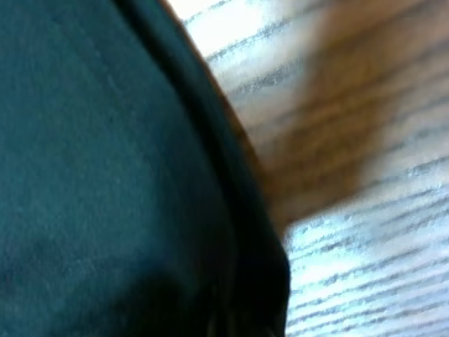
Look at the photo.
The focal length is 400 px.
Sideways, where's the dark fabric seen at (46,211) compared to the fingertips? Left: 4.6 centimeters
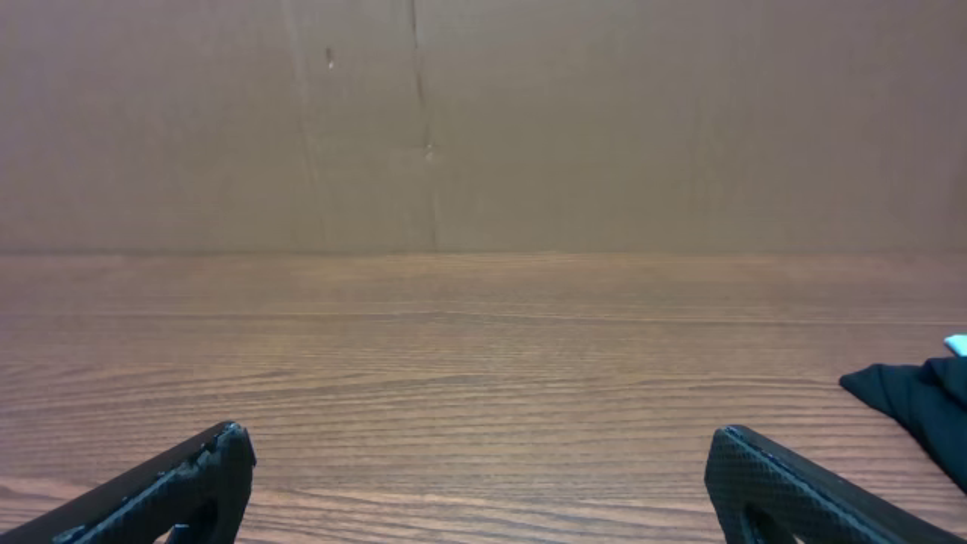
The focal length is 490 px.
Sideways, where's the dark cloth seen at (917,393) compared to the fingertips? Right: 30.2 centimeters
